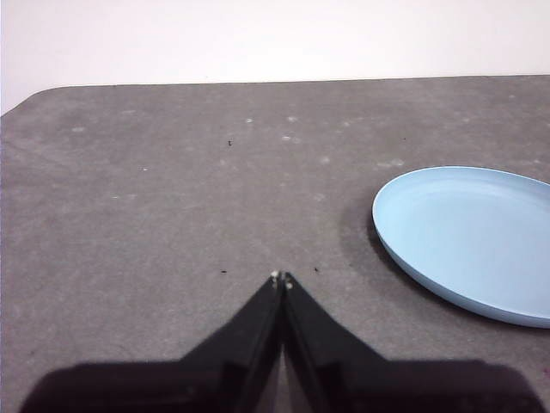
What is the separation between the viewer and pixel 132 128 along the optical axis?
0.549m

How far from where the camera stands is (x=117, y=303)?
278 millimetres

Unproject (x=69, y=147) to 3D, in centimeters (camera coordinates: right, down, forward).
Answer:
(-26.8, -7.5, 49.5)

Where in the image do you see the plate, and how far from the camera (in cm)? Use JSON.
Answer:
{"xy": [468, 242], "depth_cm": 33.3}

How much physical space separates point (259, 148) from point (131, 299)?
0.888 feet

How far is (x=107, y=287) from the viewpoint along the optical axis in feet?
0.953

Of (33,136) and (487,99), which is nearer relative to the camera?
(33,136)

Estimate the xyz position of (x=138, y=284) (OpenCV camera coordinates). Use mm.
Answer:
(-107, 58, 294)

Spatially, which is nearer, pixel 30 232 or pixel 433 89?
pixel 30 232

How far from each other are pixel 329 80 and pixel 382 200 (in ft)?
1.524

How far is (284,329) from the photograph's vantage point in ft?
0.368

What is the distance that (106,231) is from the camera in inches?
13.73

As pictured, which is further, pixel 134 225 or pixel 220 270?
pixel 134 225

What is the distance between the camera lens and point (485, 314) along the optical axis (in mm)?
254

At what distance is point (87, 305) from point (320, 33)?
24.19 inches

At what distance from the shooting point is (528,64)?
30.62 inches

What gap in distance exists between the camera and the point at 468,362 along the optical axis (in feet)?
0.189

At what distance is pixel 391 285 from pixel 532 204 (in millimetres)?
180
